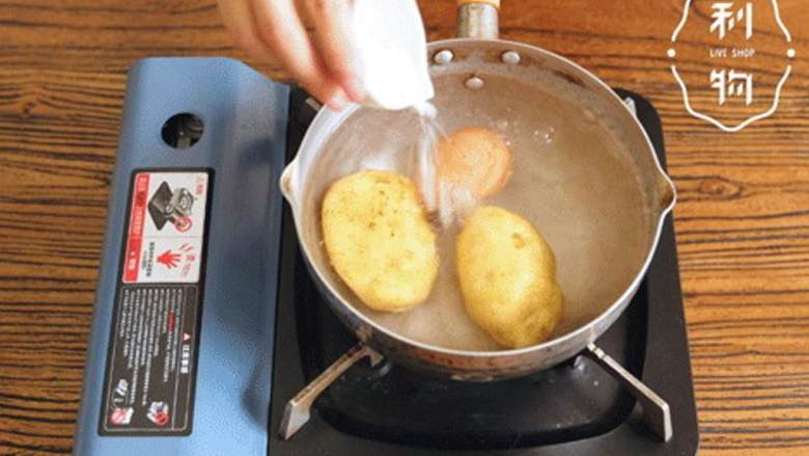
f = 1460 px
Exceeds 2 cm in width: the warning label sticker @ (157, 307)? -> Yes.
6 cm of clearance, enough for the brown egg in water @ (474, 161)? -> Yes.
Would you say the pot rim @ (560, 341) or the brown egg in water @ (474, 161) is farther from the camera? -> The brown egg in water.
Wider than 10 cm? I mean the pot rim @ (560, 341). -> Yes.
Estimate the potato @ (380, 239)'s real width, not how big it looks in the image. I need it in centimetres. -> 5.8 cm.
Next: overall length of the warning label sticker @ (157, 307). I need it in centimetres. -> 15.0 cm.
